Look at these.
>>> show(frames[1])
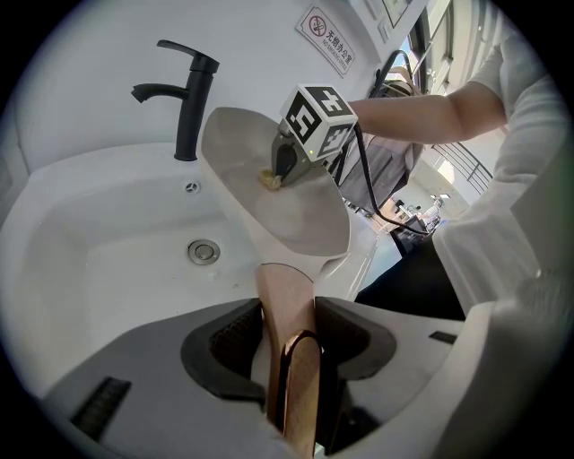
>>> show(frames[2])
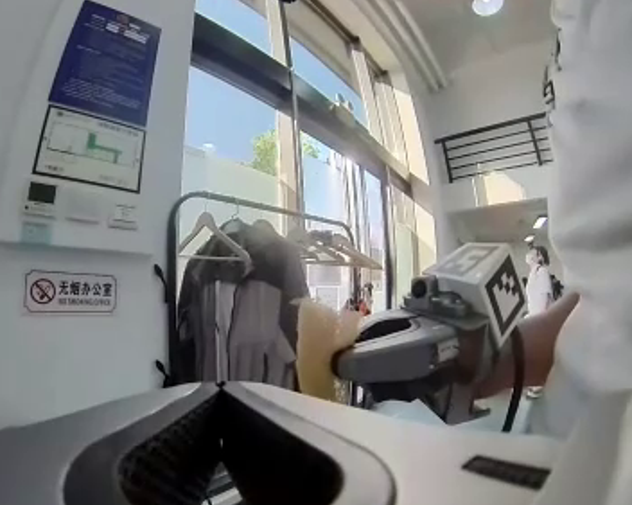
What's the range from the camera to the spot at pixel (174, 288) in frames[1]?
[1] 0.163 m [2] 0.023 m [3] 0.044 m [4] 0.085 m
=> [1] 0.163 m
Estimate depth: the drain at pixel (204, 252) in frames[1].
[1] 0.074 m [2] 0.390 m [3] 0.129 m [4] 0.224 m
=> [4] 0.224 m
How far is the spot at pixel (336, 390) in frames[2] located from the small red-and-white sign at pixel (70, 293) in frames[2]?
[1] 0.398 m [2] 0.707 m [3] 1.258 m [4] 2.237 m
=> [2] 0.707 m
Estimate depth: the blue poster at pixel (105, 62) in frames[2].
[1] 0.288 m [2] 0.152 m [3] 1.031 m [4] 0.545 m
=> [4] 0.545 m
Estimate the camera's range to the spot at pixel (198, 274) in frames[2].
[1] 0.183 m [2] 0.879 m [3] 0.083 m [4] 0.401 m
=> [2] 0.879 m
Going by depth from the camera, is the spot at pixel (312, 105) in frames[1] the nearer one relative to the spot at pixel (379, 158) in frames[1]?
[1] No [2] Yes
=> [2] Yes
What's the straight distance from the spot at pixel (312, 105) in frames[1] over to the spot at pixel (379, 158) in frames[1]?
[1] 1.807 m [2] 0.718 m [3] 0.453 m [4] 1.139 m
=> [2] 0.718 m
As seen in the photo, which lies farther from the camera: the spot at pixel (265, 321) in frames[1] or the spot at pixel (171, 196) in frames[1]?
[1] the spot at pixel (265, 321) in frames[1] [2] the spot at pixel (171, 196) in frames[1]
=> [2] the spot at pixel (171, 196) in frames[1]
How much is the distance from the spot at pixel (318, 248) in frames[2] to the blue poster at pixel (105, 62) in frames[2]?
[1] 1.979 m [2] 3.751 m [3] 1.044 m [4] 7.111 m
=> [3] 1.044 m
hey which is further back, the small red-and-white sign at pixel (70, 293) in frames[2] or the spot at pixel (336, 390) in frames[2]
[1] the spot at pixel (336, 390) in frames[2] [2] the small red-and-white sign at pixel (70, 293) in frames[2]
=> [2] the small red-and-white sign at pixel (70, 293) in frames[2]
